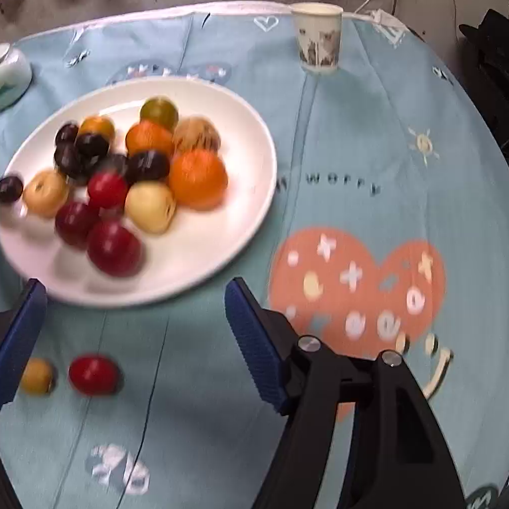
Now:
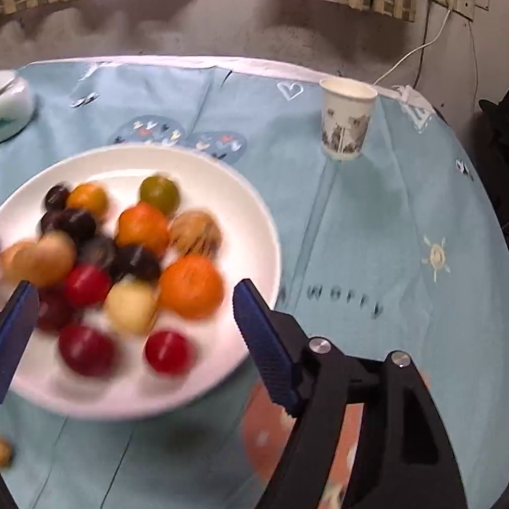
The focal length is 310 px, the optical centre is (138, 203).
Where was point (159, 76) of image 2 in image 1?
[143, 28]
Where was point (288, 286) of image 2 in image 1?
[287, 175]
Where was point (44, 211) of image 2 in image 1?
[57, 146]
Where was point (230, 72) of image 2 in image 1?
[208, 15]
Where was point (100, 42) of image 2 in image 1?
[81, 13]
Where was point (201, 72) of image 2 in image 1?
[182, 18]
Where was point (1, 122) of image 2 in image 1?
[4, 88]
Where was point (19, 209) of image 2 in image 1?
[34, 152]
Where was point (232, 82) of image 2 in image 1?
[211, 23]
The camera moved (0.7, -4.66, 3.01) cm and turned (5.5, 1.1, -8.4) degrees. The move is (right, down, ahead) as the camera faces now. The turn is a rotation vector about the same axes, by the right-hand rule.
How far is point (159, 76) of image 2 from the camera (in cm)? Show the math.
Match in image 1: (143, 28)
Lens distortion: too large to triangulate
Depth by eye ≈ 47.8 cm
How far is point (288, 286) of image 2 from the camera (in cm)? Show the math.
Match in image 1: (287, 175)
Lens distortion: too large to triangulate
Depth by eye ≈ 21.6 cm
